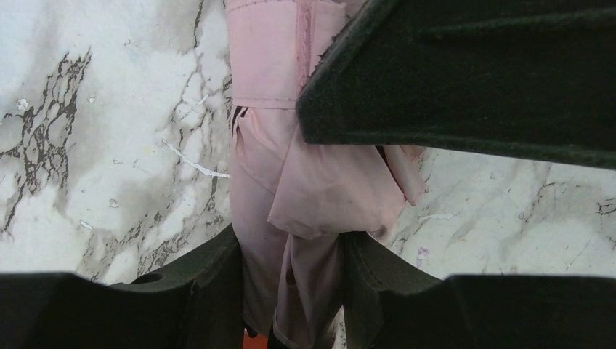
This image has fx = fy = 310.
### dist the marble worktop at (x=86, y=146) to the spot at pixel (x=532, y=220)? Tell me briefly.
About 221 mm, straight-line.

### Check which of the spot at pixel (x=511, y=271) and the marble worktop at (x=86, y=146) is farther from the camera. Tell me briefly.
The spot at pixel (x=511, y=271), by depth.

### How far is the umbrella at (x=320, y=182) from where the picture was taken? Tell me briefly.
The depth is 90 mm.

